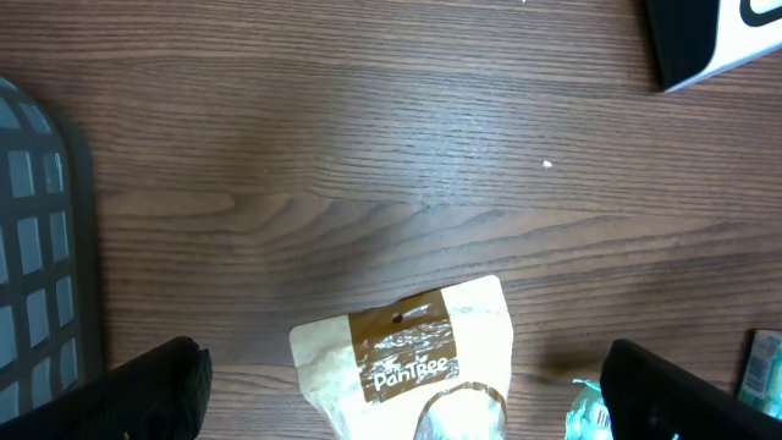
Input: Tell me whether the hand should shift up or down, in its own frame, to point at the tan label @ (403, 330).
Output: To aim directly at the tan label @ (403, 330), the end effector must shift, in its own frame, down.
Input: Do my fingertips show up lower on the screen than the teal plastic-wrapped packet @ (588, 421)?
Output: No.
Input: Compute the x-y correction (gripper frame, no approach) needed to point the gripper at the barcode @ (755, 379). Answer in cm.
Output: The sideways and vertical offset from the gripper's axis to the barcode @ (755, 379) is 28.0 cm right and 17.0 cm down.
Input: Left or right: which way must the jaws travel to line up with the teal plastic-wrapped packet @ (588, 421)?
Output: Right, that's it.
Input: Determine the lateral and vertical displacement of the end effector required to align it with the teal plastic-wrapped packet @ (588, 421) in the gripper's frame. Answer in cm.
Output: To center the teal plastic-wrapped packet @ (588, 421) on the tool axis, the gripper moves 14.1 cm right and 17.9 cm down.
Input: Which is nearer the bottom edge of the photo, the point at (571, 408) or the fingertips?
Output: The point at (571, 408) is closer to the bottom edge than the fingertips.
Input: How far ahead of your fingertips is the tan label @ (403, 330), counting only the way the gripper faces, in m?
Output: About 0.142 m.
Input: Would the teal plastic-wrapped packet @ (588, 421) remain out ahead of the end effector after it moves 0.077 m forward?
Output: Yes.
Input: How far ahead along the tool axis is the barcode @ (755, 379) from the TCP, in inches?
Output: That'd be 5.8 in.
